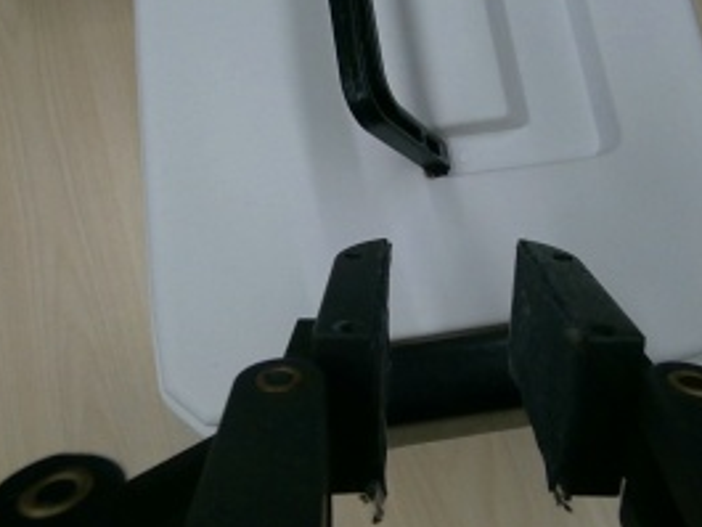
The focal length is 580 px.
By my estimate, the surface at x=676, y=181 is 158 millimetres from the camera.
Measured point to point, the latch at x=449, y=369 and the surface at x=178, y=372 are 72 millimetres apart.
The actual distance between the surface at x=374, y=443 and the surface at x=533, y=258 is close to 39 millimetres.
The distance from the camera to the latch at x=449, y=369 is 152 millimetres.
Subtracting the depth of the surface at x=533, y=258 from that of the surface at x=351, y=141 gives 74 millimetres.
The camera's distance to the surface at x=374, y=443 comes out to 78 millimetres.
